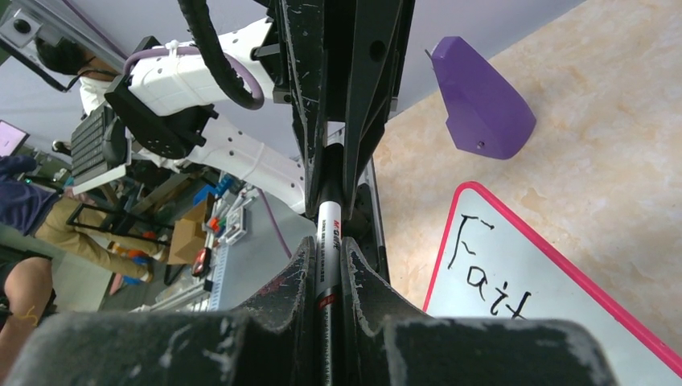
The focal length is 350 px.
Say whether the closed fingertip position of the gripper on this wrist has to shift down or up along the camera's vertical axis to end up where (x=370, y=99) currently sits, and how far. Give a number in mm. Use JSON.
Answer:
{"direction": "up", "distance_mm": 66}

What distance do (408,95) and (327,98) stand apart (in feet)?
2.204

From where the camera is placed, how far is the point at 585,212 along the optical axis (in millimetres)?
433

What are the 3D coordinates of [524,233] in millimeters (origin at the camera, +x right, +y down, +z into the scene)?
(131, 27, 247)

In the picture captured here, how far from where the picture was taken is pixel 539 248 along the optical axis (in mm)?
236

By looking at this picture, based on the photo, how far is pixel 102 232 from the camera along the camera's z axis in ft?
9.140

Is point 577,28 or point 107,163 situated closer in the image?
point 577,28

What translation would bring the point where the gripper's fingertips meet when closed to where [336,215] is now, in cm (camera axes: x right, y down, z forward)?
(0.2, -1.1, 0.5)

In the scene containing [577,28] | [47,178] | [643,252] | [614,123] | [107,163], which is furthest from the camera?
[47,178]

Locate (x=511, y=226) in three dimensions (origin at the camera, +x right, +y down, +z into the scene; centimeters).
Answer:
(12.7, 2.3, 25.7)

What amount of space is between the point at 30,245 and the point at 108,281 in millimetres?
881

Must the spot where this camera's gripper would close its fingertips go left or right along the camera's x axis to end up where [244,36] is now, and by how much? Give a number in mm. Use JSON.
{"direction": "left", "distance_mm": 86}

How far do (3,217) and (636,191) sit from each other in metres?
3.341

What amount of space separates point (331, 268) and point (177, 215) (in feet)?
11.570

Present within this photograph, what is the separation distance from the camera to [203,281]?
0.932 m

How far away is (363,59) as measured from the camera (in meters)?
0.162

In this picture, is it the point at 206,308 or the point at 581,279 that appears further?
the point at 206,308

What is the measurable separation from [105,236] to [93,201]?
303 millimetres

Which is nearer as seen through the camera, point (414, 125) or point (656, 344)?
point (656, 344)

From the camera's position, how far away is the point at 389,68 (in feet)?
0.626

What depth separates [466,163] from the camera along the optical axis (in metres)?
0.587

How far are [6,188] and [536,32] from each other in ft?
10.342

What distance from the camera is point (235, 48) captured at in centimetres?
32.0

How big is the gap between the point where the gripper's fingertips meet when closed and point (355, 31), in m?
0.096

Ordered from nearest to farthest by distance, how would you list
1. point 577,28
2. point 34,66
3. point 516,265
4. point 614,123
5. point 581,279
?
point 581,279, point 516,265, point 614,123, point 577,28, point 34,66

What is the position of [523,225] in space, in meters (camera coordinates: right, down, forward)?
(0.130, 0.022, 0.247)

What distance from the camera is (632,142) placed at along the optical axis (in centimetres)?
43.7
